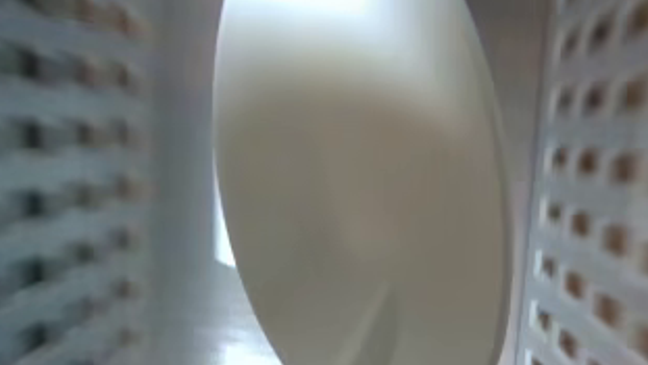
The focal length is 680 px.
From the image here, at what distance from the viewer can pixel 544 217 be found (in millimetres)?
181

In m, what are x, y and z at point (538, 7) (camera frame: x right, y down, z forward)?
(0.055, -0.044, 0.175)

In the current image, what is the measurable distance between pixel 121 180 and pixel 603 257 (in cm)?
13.0

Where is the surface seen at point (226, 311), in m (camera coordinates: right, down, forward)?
(-0.027, 0.036, 0.186)

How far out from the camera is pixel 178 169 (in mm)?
182

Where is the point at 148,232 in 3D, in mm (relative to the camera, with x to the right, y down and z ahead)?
(-47, 14, 184)

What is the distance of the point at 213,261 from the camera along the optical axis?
18.5cm

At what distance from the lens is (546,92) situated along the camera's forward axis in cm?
17.8

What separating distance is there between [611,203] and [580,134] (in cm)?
2.1

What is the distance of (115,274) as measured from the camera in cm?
17.6

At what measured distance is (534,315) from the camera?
0.599 feet

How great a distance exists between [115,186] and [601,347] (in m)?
0.138

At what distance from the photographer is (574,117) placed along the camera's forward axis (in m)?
0.178

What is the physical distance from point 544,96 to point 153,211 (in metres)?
0.108

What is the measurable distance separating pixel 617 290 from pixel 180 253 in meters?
0.121

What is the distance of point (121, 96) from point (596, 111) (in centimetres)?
12.3

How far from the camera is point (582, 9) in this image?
17.7 centimetres

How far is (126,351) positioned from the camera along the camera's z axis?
179 millimetres
